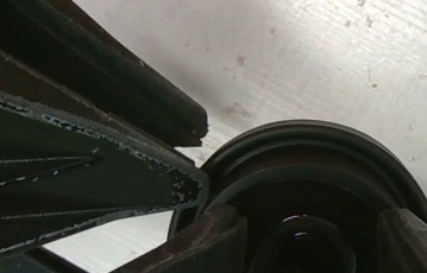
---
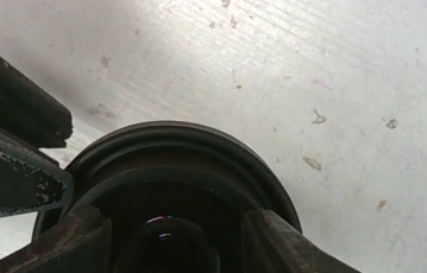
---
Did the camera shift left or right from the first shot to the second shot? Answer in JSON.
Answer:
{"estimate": "right"}
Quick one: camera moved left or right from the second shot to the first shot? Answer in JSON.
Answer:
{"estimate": "left"}
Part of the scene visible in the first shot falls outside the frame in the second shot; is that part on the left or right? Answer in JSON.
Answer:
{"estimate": "left"}
